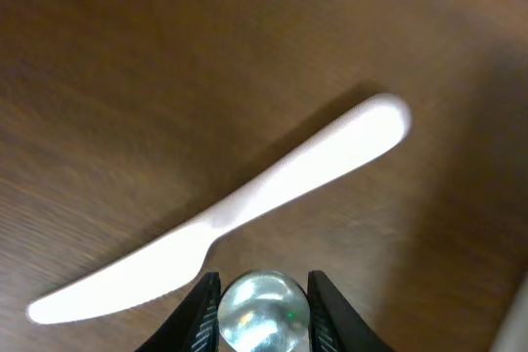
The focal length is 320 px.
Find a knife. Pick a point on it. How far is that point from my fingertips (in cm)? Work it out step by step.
Where the fingertips would meet: at (264, 289), depth ≈ 9.5 cm
Knife: at (367, 131), depth ≈ 13.2 cm
Ahead = object depth - fingertip depth = 13.2 - 9.5 = 3.7 cm
Right of the fingertips ≈ 4.2 cm
Down from the fingertips ≈ -5.3 cm
Straight-line distance = sqrt(ahead^2 + right^2 + down^2) = sqrt(3.7^2 + 4.2^2 + (-5.3)^2) = 7.7 cm
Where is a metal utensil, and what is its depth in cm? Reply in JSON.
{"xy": [264, 306], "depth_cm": 9.0}
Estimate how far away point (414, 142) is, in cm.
13.7
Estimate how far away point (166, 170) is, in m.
0.134
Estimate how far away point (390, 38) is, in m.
0.134
